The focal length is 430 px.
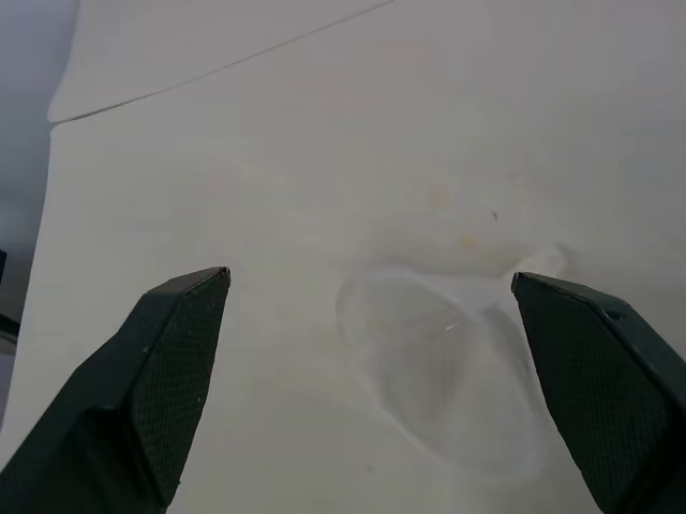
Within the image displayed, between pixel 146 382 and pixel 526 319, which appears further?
pixel 526 319

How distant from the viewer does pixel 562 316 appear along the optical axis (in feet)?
0.266

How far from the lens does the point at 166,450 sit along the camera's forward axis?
0.066 m

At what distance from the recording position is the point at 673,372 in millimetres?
60

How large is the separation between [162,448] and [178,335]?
0.68 inches

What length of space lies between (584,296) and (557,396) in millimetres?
21

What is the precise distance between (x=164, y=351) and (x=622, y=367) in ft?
0.231

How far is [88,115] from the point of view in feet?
1.079

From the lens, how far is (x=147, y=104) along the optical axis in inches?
12.33

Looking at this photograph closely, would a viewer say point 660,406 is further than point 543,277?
No

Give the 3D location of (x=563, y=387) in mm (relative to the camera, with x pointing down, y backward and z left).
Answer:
(25, -79, -43)

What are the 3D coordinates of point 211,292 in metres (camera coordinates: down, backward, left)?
(0.008, -0.090, 0.027)

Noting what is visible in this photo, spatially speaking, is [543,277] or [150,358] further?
[543,277]

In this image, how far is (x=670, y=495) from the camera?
57 mm

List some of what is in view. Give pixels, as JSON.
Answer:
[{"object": "funnel", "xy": [450, 374]}]

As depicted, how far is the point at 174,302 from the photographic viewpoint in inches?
2.83

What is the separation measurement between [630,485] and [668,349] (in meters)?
0.021

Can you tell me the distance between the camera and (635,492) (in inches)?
2.41
